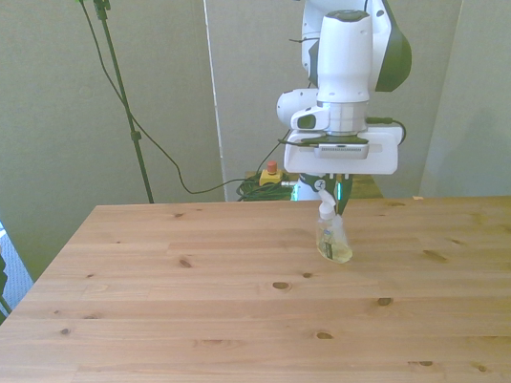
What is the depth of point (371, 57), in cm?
58.6
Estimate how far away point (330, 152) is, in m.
0.658
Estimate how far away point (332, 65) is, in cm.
57.8
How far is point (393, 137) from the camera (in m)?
0.630
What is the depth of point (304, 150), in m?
0.667
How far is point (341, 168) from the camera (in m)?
0.667
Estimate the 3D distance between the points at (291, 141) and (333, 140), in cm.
7.2
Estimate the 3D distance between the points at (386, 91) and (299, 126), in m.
0.187
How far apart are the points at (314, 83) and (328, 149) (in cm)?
11.6
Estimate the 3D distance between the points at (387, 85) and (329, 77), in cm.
14.1
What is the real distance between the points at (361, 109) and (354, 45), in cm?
9.5
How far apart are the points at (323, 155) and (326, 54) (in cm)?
16.1
